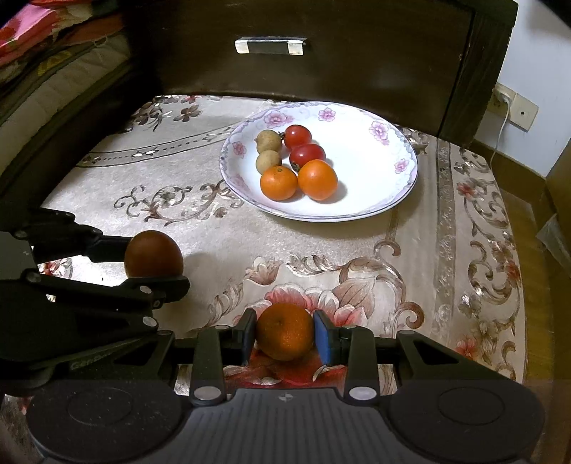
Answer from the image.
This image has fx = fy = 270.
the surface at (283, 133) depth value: 247 mm
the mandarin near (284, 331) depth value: 124 mm
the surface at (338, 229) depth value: 215 mm
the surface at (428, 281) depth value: 183 mm
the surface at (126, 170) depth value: 276 mm
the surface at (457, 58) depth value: 185 mm
